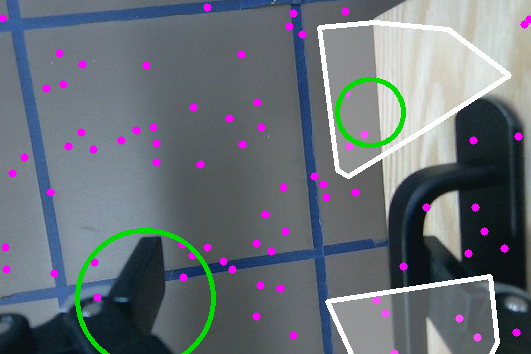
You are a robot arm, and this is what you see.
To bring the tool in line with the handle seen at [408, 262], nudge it right.
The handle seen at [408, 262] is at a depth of 0.144 metres.
